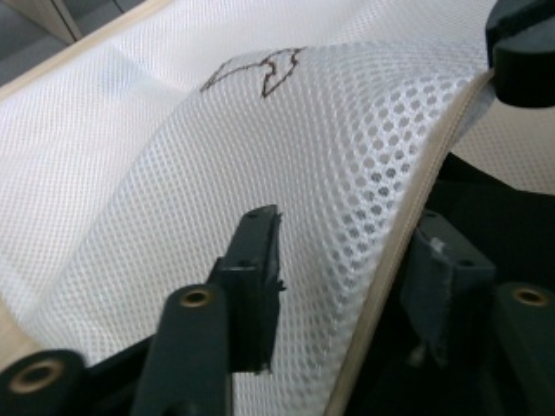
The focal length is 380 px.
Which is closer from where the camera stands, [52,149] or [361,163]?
[361,163]

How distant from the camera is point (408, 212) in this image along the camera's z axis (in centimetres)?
9.0

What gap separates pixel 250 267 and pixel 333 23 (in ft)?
1.13

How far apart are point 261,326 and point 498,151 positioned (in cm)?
24.9

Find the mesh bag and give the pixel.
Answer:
[306, 130]

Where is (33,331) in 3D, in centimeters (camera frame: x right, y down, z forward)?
(-14.0, 7.2, 22.8)

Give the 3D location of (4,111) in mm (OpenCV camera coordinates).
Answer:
(-220, -78, 322)

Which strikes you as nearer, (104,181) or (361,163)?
(361,163)

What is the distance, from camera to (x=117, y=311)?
8.32 inches

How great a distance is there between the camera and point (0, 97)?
337 millimetres

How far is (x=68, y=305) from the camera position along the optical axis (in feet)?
0.74

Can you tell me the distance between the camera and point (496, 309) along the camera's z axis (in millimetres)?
61

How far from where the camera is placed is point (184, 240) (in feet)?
0.66

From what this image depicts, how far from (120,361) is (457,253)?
2.61 inches

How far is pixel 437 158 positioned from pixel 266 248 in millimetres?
48

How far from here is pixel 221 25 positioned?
14.55 inches

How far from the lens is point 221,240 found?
0.613 ft

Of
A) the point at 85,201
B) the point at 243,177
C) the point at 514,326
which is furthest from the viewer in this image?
the point at 85,201
